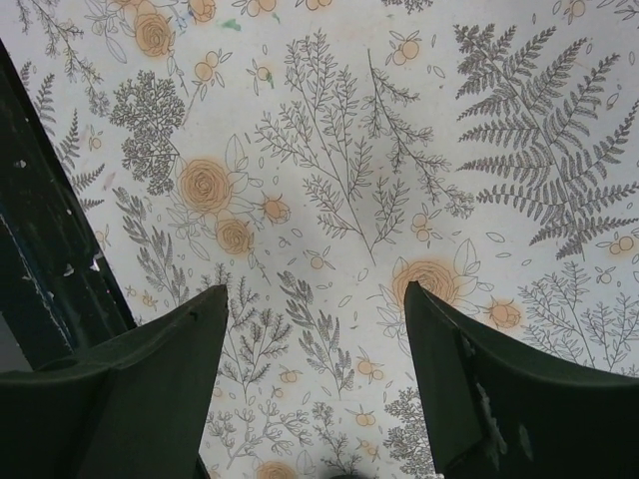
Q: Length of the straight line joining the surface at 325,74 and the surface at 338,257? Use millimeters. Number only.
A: 122
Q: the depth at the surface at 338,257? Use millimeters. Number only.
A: 278
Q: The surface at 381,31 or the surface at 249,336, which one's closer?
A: surface at 381,31
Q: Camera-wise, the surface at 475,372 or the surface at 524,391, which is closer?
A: surface at 524,391
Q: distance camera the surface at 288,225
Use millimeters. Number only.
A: 279
